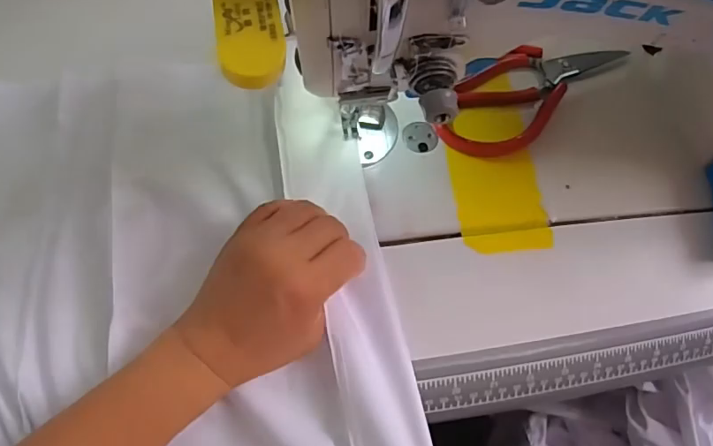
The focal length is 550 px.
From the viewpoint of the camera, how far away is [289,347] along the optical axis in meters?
0.285

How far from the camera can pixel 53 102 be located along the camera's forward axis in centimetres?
37.0

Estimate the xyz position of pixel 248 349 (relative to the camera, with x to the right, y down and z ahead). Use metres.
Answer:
(-0.058, 0.067, 0.283)

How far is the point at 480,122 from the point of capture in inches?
15.01

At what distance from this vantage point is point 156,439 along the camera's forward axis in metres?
0.273

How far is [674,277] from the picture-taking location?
1.149 ft

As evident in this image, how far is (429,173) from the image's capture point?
37.4 centimetres

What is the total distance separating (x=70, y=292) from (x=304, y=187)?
0.174 metres

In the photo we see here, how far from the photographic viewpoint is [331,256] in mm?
294

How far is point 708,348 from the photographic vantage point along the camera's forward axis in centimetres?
34.2

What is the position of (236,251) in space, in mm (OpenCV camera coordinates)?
(-67, 15, 300)

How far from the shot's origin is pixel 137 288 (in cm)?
33.3

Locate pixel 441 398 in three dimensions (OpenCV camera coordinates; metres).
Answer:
(0.055, 0.110, 0.330)
